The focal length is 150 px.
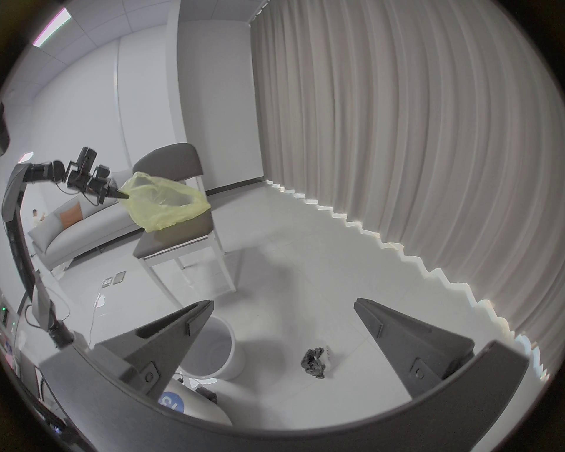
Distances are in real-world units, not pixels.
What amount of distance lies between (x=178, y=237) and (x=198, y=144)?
2.009 meters

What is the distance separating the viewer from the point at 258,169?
8.272 ft

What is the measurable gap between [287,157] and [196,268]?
5.209 ft

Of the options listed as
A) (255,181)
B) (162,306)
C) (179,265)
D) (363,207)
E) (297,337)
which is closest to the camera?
(297,337)

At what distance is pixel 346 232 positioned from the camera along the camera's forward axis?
1226mm

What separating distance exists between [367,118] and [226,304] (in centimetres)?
149.3

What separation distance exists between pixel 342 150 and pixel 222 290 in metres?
1.350

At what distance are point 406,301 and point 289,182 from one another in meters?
1.788

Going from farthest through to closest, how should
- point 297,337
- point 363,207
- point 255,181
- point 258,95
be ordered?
point 255,181 → point 258,95 → point 363,207 → point 297,337

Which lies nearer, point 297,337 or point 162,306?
point 297,337

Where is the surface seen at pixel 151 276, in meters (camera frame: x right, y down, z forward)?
(-0.589, 0.225, 0.538)

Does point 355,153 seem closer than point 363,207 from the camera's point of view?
Yes

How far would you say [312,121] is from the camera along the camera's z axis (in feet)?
4.239

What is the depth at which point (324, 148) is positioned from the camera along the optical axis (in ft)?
4.230

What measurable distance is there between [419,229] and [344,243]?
537 mm

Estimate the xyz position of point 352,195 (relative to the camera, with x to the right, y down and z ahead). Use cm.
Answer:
(57.3, -25.0, 116.8)

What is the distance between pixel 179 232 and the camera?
57.1 cm

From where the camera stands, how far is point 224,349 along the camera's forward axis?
0.532 m

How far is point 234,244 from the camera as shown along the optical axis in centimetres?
119.6

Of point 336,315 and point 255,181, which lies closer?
point 336,315

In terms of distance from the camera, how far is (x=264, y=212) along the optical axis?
164.8 cm

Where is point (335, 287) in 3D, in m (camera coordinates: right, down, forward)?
(0.295, 0.343, 0.791)

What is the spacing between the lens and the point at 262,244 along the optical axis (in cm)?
118.1
